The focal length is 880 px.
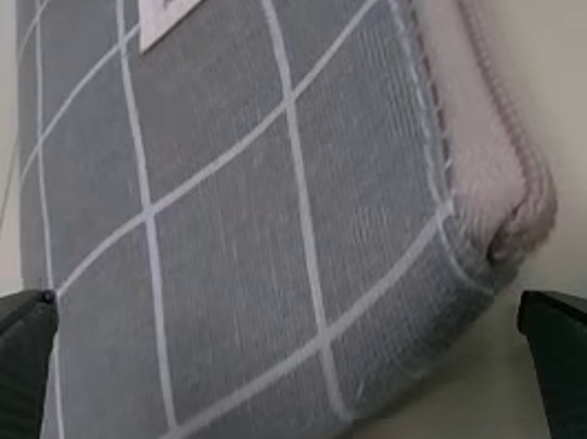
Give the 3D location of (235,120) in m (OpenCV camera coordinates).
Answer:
(-0.009, -0.016, 0.138)

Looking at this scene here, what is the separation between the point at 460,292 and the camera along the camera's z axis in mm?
97

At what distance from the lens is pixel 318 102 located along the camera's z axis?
0.122 metres

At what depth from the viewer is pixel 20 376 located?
0.089 meters

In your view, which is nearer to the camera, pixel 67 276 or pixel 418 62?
pixel 418 62

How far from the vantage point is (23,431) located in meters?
0.090

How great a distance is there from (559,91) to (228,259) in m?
0.051

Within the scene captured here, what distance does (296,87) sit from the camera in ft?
0.420

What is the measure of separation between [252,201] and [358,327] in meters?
0.031

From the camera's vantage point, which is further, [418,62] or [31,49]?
[31,49]

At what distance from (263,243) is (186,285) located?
18 mm

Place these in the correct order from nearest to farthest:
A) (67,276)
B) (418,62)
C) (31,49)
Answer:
(418,62) < (67,276) < (31,49)

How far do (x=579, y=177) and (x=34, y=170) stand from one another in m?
0.123

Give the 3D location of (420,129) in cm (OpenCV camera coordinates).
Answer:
(1.5, -1.1, 10.5)

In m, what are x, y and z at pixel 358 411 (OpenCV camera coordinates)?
(0.008, 0.024, 0.107)

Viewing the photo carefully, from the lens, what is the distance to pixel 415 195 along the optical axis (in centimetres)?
10.2

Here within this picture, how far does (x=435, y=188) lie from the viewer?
0.100 m

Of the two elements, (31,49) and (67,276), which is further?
(31,49)

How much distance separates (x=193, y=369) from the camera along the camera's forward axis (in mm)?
127

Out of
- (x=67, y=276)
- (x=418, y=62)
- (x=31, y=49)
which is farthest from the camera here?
(x=31, y=49)

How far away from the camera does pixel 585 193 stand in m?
0.101
